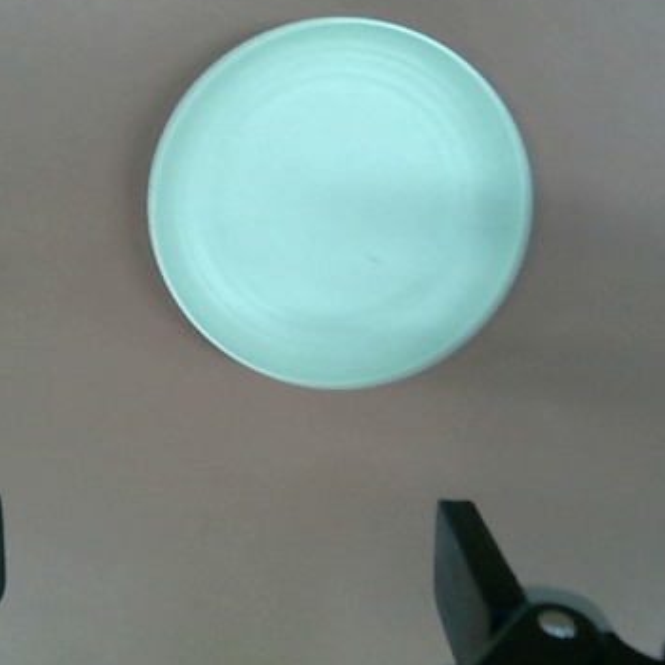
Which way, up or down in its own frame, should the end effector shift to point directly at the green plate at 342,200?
up

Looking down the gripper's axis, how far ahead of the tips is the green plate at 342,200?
approximately 29.9 centimetres

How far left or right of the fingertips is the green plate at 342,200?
right by 5.6 centimetres

